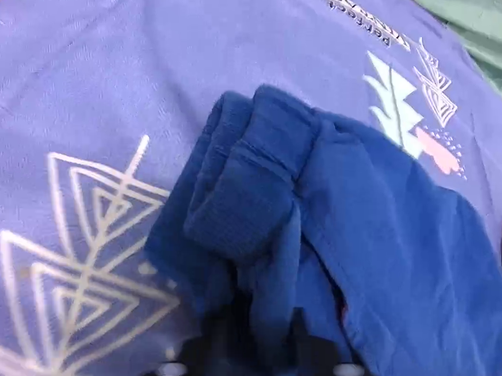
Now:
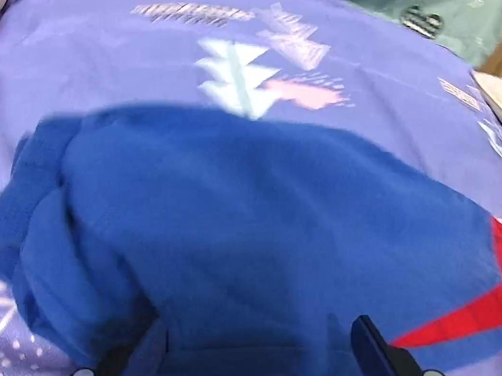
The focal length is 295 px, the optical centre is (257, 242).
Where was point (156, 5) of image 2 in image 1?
out of view
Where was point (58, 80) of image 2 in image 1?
[229, 25]
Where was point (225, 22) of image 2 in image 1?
[389, 43]
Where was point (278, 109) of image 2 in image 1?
[423, 163]
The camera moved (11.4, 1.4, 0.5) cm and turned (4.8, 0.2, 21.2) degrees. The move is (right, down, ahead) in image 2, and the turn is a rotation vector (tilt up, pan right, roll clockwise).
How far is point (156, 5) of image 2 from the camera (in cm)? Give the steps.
Same point in image 1: out of view, so can't triangulate
Depth ≈ 30.1 cm
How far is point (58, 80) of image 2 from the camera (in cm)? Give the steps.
Same point in image 1: (229, 25)
Lens distortion: too large to triangulate
Depth ≈ 21.5 cm
